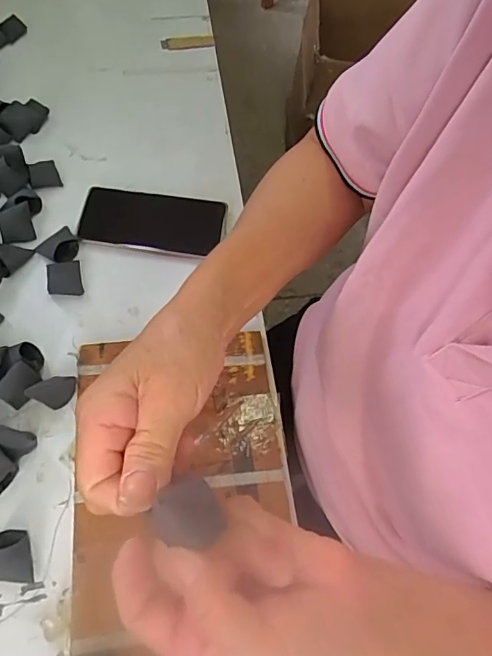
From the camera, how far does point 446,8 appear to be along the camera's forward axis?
23.1 cm

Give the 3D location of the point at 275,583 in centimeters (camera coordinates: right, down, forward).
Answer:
(1.2, 10.9, 22.3)

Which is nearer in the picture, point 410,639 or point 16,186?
point 410,639

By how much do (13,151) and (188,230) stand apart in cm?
22.1

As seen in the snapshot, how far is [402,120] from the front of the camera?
0.28 metres

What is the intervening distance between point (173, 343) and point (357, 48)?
4.583ft

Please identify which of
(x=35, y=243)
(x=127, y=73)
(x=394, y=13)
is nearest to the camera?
(x=35, y=243)

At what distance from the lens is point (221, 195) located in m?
0.55

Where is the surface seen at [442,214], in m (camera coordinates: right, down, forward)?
(0.104, -0.061, 0.259)

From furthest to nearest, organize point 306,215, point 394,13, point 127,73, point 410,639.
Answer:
point 394,13 > point 127,73 > point 306,215 > point 410,639

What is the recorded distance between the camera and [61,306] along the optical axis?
495 mm

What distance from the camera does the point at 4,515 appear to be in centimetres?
41.8

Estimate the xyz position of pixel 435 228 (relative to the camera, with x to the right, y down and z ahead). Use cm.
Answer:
(10.3, -5.5, 26.5)

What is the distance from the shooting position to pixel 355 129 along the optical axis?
0.992 ft

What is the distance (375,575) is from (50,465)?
0.989ft

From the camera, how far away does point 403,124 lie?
27.6cm

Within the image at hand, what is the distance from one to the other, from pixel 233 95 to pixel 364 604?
1.75 metres

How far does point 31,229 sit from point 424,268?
1.376ft

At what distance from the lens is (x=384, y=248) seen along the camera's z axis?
0.942 feet

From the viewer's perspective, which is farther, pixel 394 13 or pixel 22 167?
pixel 394 13

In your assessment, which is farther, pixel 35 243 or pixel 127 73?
pixel 127 73

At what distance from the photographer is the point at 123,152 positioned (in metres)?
0.57

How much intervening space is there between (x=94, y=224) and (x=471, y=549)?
43.8 cm
